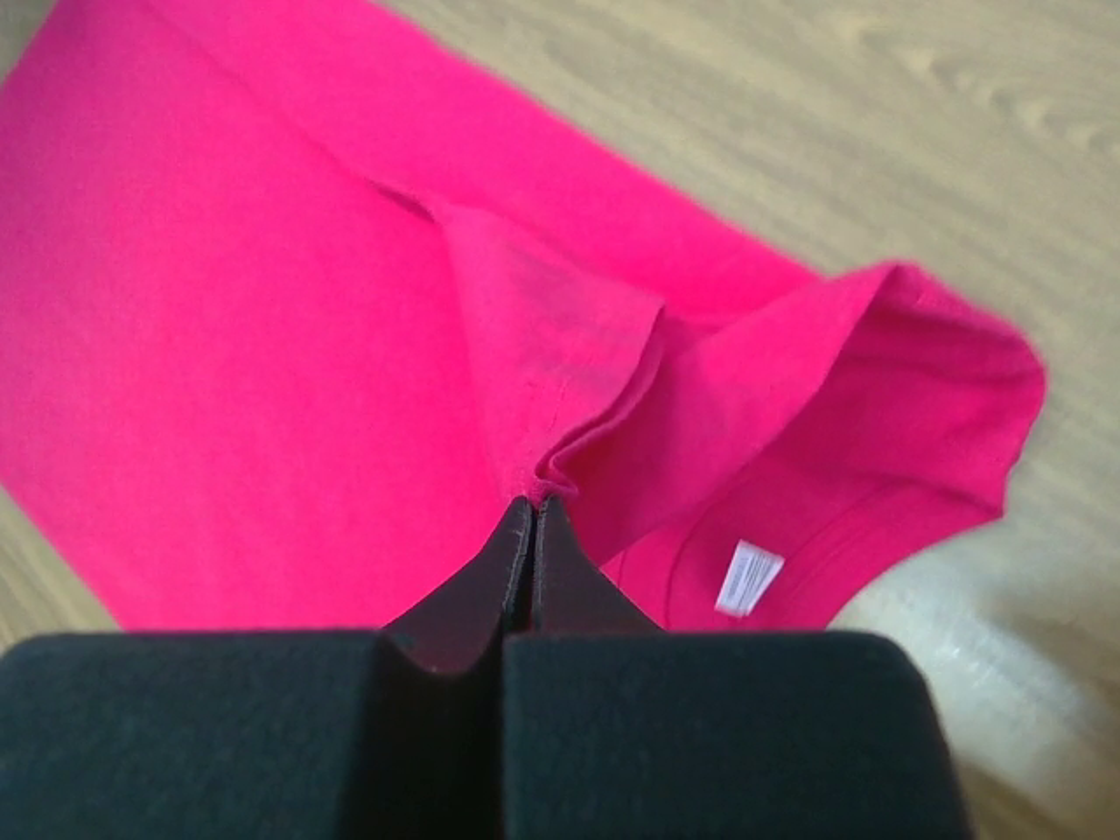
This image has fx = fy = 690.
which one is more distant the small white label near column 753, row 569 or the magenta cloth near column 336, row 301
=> The magenta cloth, by depth.
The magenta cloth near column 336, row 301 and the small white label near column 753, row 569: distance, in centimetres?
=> 25 cm or so.
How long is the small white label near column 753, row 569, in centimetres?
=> About 3 cm.
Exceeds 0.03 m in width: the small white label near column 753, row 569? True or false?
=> False
